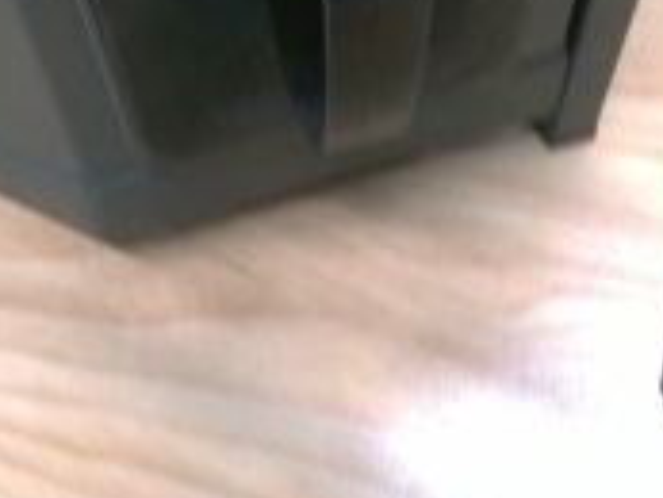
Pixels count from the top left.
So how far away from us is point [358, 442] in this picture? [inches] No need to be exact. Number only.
6
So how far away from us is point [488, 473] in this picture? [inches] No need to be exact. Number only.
6
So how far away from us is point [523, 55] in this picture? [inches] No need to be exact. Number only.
7
